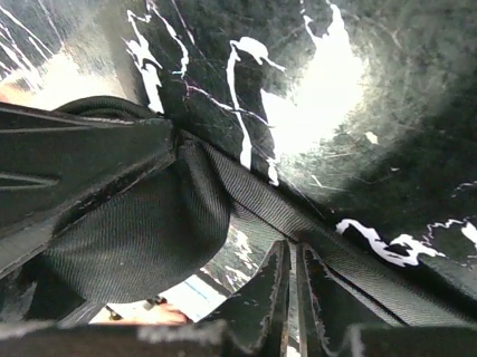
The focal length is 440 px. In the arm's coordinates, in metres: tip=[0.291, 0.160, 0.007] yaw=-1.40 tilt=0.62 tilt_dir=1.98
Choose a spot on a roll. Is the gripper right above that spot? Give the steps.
Roll: at (149, 232)
Spot straight below the gripper: (299, 240)
Error right in the picture ≈ -0.034 m
Error up in the picture ≈ 0.018 m
Picture right, in the arm's axes = (cos(yaw), sin(yaw)) = (cos(-1.40), sin(-1.40)) = (0.170, -0.985)
Picture up, in the arm's axes = (-sin(yaw), cos(yaw)) = (0.985, 0.170)
Move = error right × picture right + error up × picture up = -0.034 × (0.170, -0.985) + 0.018 × (0.985, 0.170) = (0.012, 0.037) m
New position = tip + move = (0.291, 0.160) + (0.012, 0.037) = (0.303, 0.197) m
Length of the move = √(0.012² + 0.037²) = 0.039 m
Lined up (within 0.02 m)? 0.039 ≥ 0.02, so no
